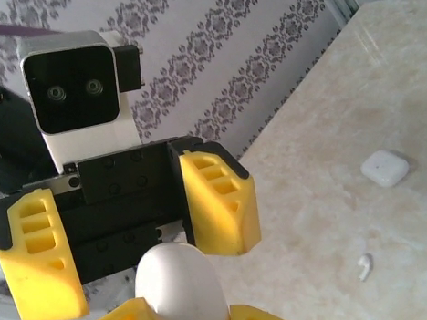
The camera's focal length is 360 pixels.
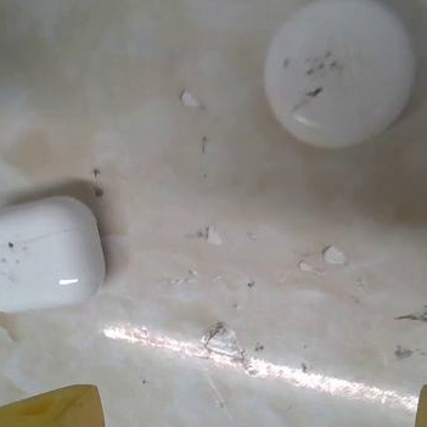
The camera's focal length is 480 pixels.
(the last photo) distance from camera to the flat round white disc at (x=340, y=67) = 151 millimetres
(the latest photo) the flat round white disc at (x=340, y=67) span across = 49 millimetres
